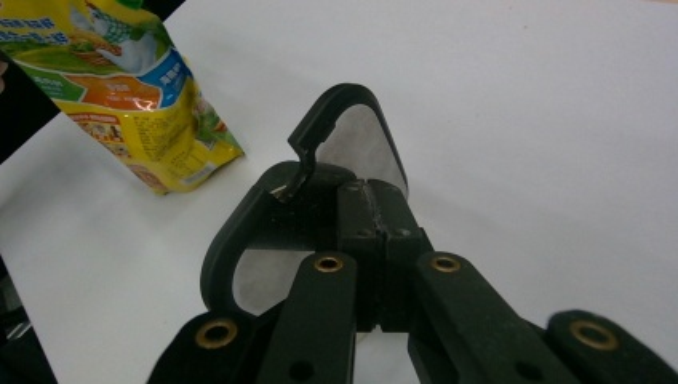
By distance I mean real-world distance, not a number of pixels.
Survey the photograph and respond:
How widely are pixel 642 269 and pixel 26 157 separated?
2.062ft

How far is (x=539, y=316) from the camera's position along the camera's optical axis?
18.9cm

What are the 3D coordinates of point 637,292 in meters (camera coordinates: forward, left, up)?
(0.181, -0.157, -0.053)

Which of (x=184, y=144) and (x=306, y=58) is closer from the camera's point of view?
(x=184, y=144)

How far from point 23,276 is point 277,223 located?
37.6 centimetres

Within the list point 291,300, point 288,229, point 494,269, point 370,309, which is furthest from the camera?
point 494,269

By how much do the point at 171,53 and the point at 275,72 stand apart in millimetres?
168

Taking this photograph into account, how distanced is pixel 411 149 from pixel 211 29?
351 mm

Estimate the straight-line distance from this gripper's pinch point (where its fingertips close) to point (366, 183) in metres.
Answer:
0.018

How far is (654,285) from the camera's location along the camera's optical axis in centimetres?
18.0

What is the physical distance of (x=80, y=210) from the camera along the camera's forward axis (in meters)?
0.360

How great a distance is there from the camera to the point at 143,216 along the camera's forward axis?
0.326 m

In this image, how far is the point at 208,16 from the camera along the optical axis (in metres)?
0.487

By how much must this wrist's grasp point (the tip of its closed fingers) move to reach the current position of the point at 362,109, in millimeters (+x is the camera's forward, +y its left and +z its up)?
(22, 0, 38)

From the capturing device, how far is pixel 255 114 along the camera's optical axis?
0.349 m

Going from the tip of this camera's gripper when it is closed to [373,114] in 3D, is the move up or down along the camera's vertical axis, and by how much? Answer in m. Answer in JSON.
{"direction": "up", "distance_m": 0.039}

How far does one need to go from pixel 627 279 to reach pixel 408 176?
5.49 inches

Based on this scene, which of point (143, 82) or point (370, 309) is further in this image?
point (143, 82)

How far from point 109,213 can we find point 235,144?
0.152m

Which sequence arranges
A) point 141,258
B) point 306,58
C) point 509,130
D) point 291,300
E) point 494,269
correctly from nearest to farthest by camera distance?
point 291,300, point 494,269, point 509,130, point 141,258, point 306,58

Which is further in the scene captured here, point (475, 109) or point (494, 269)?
point (475, 109)

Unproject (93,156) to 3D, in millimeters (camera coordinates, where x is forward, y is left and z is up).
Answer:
(400, 284, 41)

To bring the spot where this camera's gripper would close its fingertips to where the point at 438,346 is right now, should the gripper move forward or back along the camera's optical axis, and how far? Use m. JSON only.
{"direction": "back", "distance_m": 0.047}

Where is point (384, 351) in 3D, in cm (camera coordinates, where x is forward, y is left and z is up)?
(20.5, -2.7, -9.4)

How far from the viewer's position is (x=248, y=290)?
0.387 ft

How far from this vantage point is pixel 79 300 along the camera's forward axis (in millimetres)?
301

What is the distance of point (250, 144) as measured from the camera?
32.9cm
